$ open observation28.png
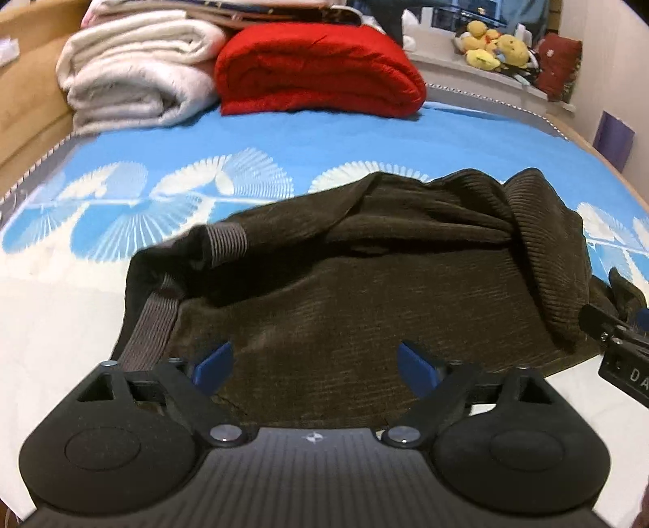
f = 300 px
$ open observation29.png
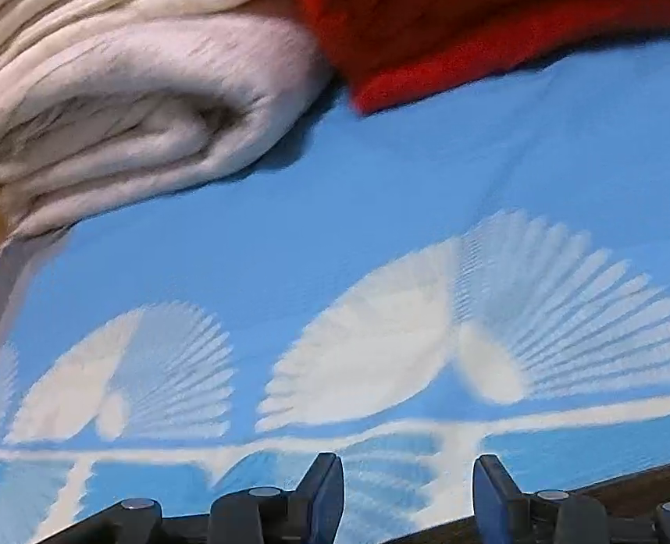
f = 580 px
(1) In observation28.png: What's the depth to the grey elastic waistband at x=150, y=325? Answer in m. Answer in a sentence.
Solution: The grey elastic waistband at x=150, y=325 has a depth from the camera of 0.260 metres.
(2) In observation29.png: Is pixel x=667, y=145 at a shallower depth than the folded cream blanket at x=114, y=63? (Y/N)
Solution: Y
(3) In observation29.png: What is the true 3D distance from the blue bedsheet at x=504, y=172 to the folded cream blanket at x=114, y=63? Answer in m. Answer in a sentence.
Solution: A string stretched from the blue bedsheet at x=504, y=172 to the folded cream blanket at x=114, y=63 would measure 0.452 metres.
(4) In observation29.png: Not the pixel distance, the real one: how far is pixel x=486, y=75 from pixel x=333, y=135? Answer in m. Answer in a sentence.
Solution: The distance from pixel x=486, y=75 to pixel x=333, y=135 is 0.182 metres.
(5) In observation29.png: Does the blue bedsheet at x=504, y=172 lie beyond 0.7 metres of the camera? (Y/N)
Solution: N
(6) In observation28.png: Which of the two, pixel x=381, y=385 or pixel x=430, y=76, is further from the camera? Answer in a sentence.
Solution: Depth comparison of pixel x=381, y=385 and pixel x=430, y=76: the farther is pixel x=430, y=76.
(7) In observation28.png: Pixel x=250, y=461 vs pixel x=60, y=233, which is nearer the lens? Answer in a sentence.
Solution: Out of pixel x=250, y=461 and pixel x=60, y=233, closest to the camera is pixel x=250, y=461.
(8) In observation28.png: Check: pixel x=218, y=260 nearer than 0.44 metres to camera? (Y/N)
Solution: Y
